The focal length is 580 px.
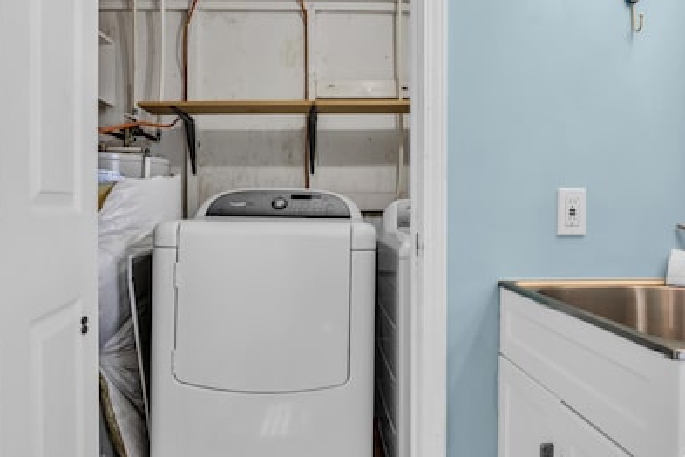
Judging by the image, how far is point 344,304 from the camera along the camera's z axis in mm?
1867

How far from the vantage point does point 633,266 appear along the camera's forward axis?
4.46 ft

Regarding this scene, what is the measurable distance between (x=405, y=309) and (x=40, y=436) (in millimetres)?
1109

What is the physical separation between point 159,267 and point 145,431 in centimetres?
72

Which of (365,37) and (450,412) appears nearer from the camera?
(450,412)

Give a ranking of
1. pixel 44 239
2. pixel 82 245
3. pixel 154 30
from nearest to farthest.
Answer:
pixel 44 239
pixel 82 245
pixel 154 30

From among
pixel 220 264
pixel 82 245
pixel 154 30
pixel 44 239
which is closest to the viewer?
pixel 44 239

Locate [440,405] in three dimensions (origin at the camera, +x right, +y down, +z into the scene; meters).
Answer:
(0.22, 0.39, 1.34)

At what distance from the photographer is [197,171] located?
3.03 m

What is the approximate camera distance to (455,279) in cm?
133

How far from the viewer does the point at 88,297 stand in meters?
1.22

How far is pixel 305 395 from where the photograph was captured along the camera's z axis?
1.87 metres

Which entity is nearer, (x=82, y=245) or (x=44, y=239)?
(x=44, y=239)

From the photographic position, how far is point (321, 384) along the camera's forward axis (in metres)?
1.87

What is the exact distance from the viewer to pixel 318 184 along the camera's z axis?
3.07 meters

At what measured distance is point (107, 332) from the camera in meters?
2.18

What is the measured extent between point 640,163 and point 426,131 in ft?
1.64

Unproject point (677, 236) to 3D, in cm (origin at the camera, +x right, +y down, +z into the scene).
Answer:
(76, 1, 136)

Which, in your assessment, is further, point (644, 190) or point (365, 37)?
point (365, 37)

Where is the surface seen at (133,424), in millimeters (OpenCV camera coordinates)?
(-757, 702, 2142)

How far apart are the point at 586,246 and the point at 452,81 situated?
48 centimetres

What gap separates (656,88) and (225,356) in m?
1.40

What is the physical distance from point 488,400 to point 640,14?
3.09ft
